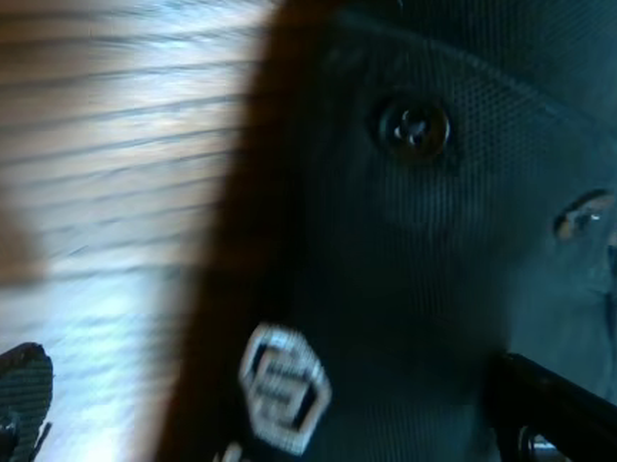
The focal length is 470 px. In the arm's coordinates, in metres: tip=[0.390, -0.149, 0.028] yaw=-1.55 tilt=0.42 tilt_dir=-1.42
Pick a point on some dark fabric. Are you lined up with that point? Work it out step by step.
Dark fabric: pixel (432, 278)
Spot straight below the gripper: (258, 353)
Offset right in the picture: about 0.032 m
Offset up in the picture: about 0.018 m
Picture right, in the arm's axes = (cos(yaw), sin(yaw)) = (cos(-1.55), sin(-1.55)) = (0.021, -1.000)
Picture up, in the arm's axes = (-sin(yaw), cos(yaw)) = (1.000, 0.021)
Move = offset right * picture right + offset up * picture up = 0.032 * (0.021, -1.000) + 0.018 * (1.000, 0.021) = (0.019, -0.032) m
Target = tip + move = (0.390, -0.149) + (0.019, -0.032) = (0.409, -0.181) m
Distance to move = sqrt(0.019^2 + (-0.032)^2) = 0.037 m
Lined up (within 0.02 m)? 0.037 >= 0.02, so no
